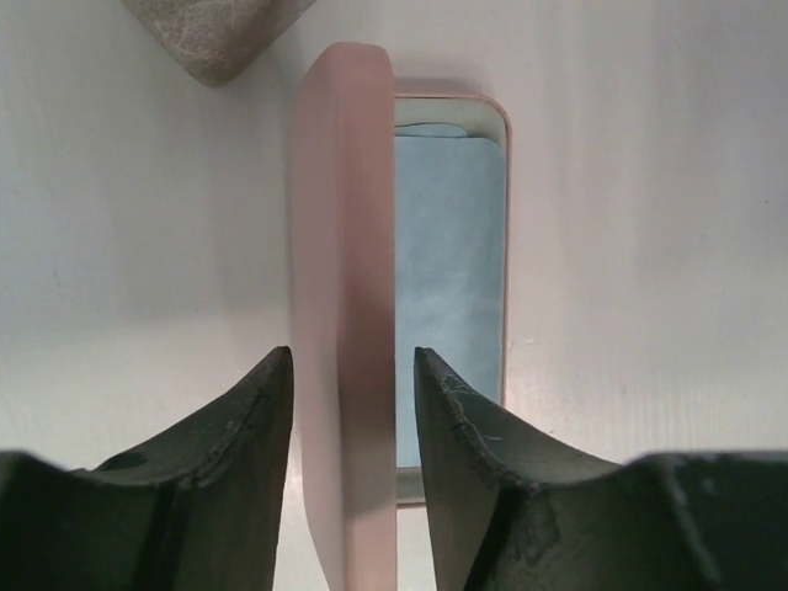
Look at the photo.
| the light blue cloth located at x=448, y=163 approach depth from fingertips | 96 millimetres |
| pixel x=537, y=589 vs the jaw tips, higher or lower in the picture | lower |
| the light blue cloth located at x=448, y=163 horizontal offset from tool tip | 38 millimetres right |
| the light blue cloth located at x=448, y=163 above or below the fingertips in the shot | above |
